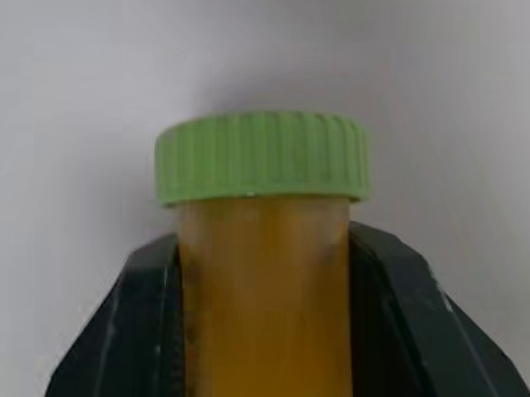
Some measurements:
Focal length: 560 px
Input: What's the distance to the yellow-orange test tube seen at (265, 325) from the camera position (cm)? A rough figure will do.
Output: The depth of the yellow-orange test tube seen at (265, 325) is 8 cm.
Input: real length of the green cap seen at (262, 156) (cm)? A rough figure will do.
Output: The real-world length of the green cap seen at (262, 156) comes to approximately 3 cm.
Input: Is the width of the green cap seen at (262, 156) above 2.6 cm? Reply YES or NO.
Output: NO.
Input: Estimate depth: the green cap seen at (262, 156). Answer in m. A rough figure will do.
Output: Relative to the camera, the green cap seen at (262, 156) sits at a depth of 0.08 m.
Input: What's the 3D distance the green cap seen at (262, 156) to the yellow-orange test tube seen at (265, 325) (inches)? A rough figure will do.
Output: Going straight from the green cap seen at (262, 156) to the yellow-orange test tube seen at (265, 325) covers 1 in.
